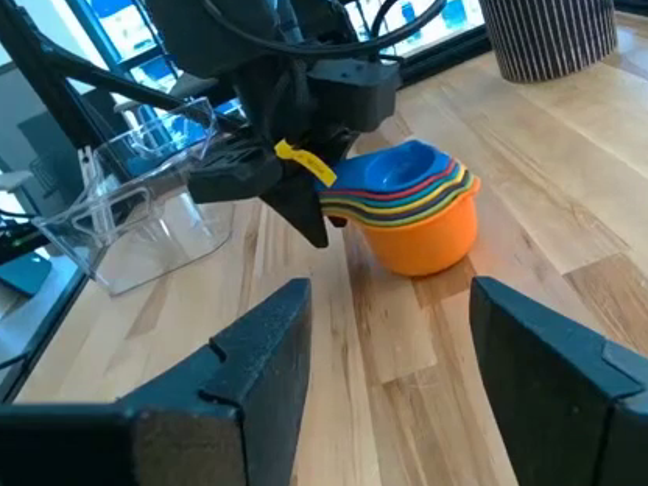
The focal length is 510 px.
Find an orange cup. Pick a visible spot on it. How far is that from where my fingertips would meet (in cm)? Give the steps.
Where the fingertips would meet: at (398, 299), depth ≈ 10.9 cm
Orange cup: at (418, 250), depth ≈ 34.0 cm
Forward = object depth - fingertip depth = 34.0 - 10.9 = 23.1 cm
Right of the fingertips ≈ 3.6 cm
Down from the fingertips ≈ 0.6 cm
Straight-line distance = sqrt(forward^2 + right^2 + down^2) = sqrt(23.1^2 + 3.6^2 + 0.6^2) = 23.4 cm
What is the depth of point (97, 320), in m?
0.51
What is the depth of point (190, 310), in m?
0.45
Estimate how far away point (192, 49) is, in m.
0.26
